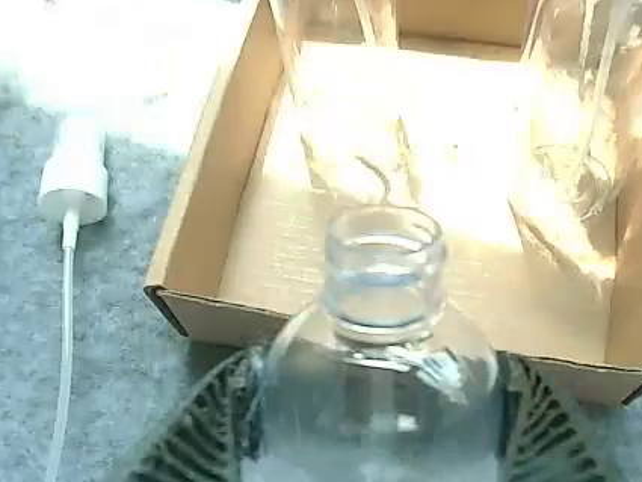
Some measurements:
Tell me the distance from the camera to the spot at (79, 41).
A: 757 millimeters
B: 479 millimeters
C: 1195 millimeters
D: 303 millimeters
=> D
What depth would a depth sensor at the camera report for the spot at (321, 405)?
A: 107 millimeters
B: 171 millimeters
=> A
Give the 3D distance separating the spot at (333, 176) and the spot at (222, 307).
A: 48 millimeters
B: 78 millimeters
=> B
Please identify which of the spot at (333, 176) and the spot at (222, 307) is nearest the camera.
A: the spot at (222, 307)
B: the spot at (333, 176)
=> A
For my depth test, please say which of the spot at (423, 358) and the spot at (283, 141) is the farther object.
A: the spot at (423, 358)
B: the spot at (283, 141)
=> B
